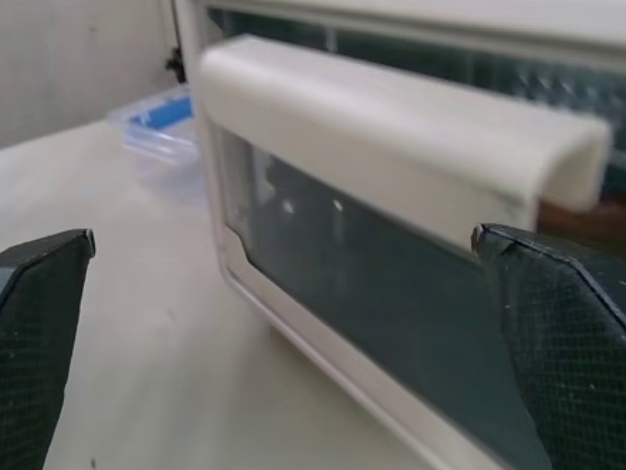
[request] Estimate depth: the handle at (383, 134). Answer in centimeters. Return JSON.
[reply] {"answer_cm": 14.5}
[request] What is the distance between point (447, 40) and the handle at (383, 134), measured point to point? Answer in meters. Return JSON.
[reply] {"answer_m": 0.041}
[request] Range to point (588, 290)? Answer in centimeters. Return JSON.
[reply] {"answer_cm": 7.6}
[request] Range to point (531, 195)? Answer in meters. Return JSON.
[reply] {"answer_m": 0.116}
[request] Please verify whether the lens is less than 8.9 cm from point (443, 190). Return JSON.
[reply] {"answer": false}
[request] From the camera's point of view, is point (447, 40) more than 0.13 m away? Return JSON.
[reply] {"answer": true}
